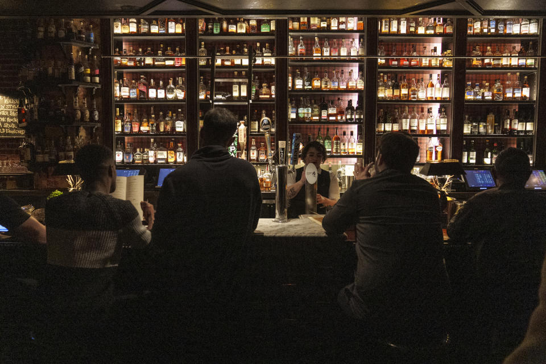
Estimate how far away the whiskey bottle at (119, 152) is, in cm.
471.5
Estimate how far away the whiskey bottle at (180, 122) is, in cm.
472.7
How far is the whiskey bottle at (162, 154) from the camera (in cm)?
470.7
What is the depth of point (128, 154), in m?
4.746
